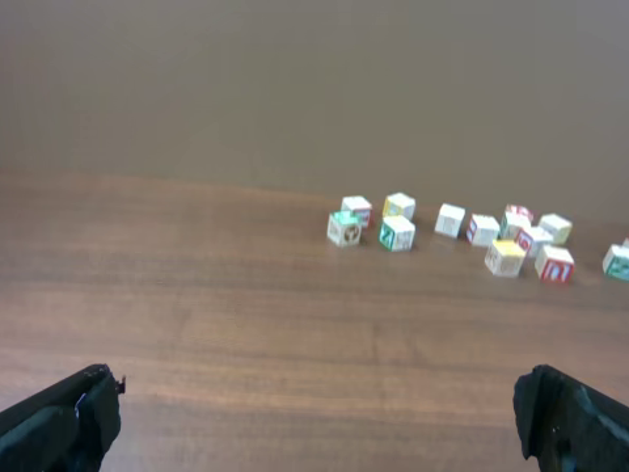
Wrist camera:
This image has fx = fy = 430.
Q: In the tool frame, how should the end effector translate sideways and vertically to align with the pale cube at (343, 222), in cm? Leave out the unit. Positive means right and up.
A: 2.1, -13.1
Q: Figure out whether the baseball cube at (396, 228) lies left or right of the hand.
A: right
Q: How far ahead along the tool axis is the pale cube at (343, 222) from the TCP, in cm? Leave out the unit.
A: 38.2
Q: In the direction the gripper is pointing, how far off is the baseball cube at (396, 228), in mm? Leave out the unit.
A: 382
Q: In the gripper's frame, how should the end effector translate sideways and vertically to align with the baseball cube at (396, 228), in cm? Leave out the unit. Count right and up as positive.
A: 8.2, -13.9
